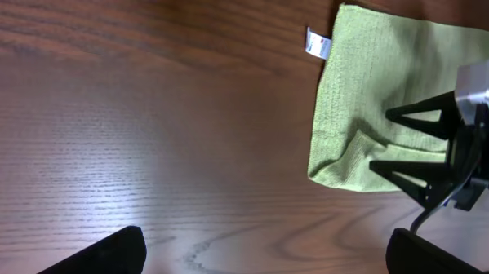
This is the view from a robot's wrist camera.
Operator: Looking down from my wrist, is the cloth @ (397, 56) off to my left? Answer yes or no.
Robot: no
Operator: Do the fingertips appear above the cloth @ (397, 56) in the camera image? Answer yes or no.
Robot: no
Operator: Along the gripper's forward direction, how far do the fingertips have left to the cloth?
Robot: 29.0cm
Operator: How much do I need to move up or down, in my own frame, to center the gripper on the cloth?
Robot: 2.7cm up
